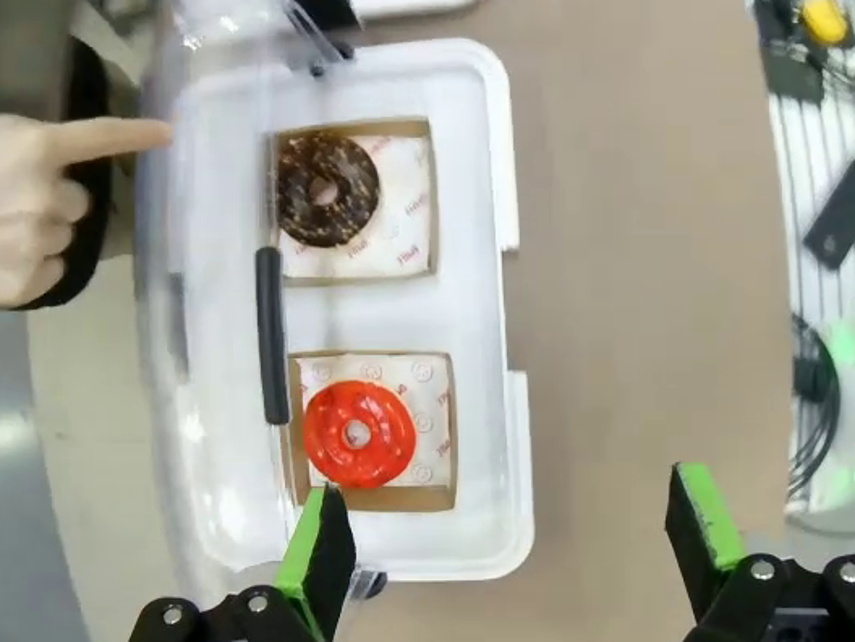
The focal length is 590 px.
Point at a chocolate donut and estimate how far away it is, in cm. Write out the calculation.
Pixel: (316, 161)
Opposite edges: (328, 133), (328, 247)
Apparent size = 247 - 133 = 114 px
Actual size ≈ 9.3 cm
Distance = focal length * actual size / apparent size = 590 * 9.3 / 114 = 48.1 cm
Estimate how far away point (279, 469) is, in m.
0.49
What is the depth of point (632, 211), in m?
0.47
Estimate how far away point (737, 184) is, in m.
0.47
